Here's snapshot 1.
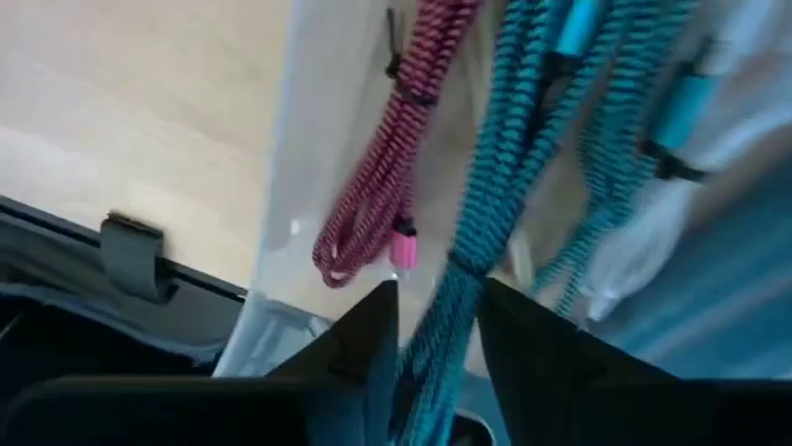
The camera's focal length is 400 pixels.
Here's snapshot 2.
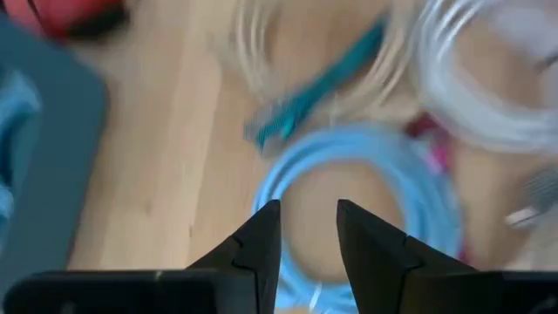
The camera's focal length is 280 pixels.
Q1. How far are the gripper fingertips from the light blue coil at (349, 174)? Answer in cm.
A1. It measures 13 centimeters.

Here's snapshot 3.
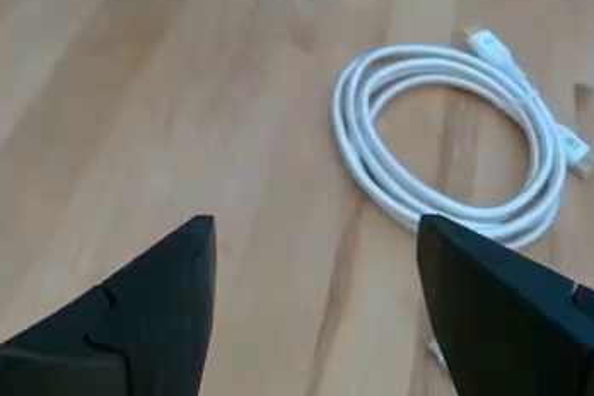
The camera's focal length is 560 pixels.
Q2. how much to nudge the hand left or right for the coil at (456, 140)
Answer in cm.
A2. 11 centimeters right or so.

